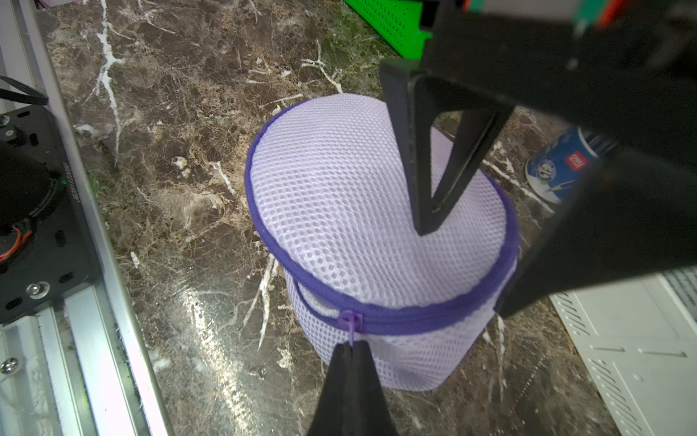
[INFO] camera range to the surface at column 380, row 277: 0.106 metres
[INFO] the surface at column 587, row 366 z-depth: 0.224 metres
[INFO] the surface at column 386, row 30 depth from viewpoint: 0.338 metres
